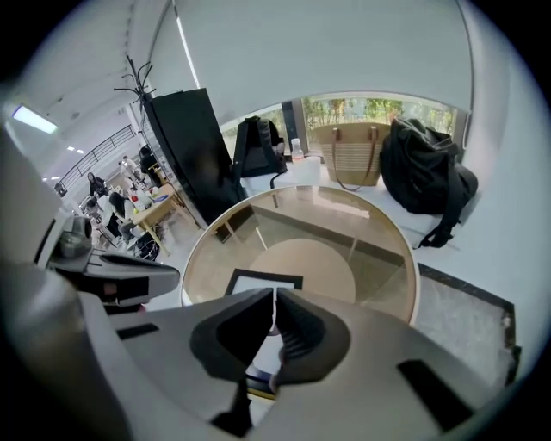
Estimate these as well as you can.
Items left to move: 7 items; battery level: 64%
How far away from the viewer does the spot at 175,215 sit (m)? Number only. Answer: 1.518
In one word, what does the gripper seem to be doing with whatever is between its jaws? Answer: Grasping
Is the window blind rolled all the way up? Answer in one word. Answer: No
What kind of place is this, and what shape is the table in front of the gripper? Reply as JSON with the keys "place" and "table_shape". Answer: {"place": "indoor office or workspace", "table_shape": "round"}
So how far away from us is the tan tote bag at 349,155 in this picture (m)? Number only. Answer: 0.461
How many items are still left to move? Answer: There are 7 items left to move.
